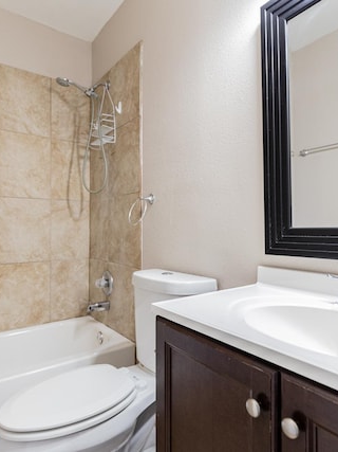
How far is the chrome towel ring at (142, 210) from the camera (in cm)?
170.5
